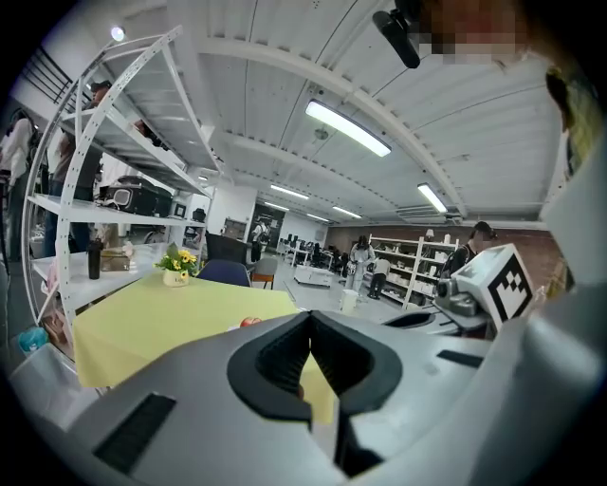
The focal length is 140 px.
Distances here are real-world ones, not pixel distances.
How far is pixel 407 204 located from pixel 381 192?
0.923m

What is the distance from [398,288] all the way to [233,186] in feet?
22.451

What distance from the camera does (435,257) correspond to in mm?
2863

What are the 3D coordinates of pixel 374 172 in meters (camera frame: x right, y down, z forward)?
(1.474, -1.497, 2.733)

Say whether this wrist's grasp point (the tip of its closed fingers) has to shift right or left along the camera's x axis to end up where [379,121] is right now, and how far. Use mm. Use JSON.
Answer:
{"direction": "right", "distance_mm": 861}

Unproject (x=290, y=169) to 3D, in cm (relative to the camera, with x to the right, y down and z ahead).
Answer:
(-36.8, -180.2, 332.9)

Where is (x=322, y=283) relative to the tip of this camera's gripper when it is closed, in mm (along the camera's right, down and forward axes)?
(478, 1105, 3773)

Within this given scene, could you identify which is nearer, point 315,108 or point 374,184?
point 315,108

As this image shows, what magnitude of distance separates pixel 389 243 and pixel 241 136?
16.843 ft

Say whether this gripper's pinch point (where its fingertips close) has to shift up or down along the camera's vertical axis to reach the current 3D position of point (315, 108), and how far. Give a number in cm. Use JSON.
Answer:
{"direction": "up", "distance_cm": 150.2}

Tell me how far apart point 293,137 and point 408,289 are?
14.685ft

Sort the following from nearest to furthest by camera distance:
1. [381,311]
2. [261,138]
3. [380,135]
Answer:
[380,135] → [261,138] → [381,311]

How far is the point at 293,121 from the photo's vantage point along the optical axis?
6.283ft

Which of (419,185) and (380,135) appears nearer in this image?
(380,135)

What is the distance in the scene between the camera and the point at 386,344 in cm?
5.3

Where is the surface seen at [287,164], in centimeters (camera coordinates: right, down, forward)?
(-45.2, -198.2, 340.2)

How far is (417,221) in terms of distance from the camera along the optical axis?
3667 millimetres

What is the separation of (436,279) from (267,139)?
486.6cm

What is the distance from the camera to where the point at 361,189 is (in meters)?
3.457

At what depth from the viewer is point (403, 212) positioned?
381.3cm

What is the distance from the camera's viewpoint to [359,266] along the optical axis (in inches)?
116.01

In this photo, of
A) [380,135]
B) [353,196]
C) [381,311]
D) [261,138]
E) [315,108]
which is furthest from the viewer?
[353,196]

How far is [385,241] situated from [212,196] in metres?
4.934

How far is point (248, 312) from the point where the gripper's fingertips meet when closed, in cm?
57.7

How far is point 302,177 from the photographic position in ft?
12.923

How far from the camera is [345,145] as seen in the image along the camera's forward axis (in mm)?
2217

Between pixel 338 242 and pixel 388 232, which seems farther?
pixel 338 242
